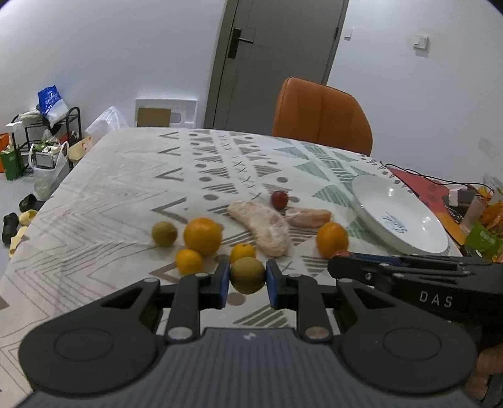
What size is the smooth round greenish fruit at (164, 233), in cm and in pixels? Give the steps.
Real size: about 2.6 cm
Edge pixels: (151, 231), (177, 236)
Size in the image = sqrt((177 - 151)^2 + (236 - 231)^2) = 26 px
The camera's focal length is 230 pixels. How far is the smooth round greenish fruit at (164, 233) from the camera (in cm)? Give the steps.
Depth = focal length * real size / size in the image = 230 * 2.6 / 26 = 23.0 cm
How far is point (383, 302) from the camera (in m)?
0.073
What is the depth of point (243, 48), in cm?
134.5
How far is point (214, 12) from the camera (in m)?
1.135
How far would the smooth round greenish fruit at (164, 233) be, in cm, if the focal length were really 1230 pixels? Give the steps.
Depth = focal length * real size / size in the image = 1230 * 2.6 / 26 = 123.0 cm
